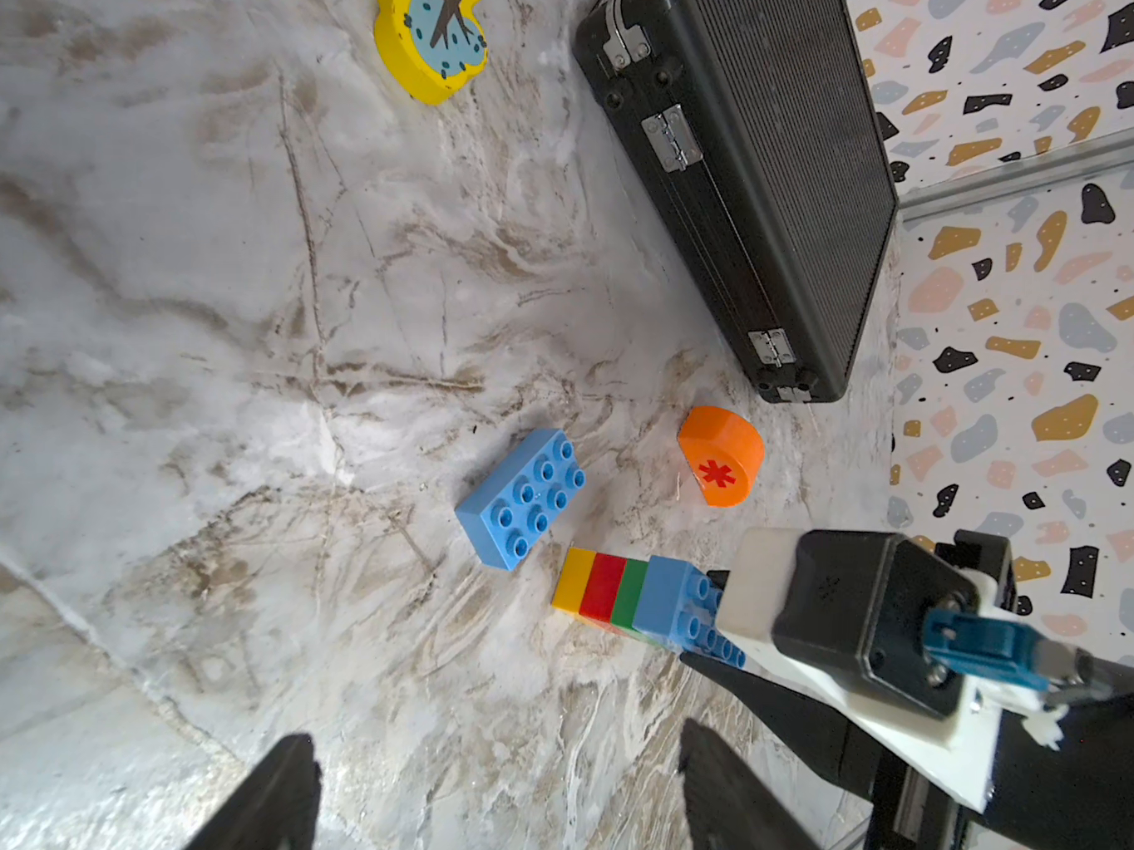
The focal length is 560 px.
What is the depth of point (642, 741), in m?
0.353
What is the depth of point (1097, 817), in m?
0.146
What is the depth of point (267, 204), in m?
0.201
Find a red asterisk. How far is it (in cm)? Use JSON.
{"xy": [719, 474], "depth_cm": 37.9}
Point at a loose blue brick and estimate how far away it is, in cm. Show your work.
Position in the image: (520, 498)
Edge pixels: (475, 549), (573, 447)
Size in the image = sqrt((573 - 475)^2 + (549 - 447)^2) = 141 px
Physical size ≈ 6.6 cm
Distance = focal length * physical size / size in the image = 560 * 6.6 / 141 = 26.2 cm
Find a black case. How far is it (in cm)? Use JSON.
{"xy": [741, 149], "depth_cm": 30.5}
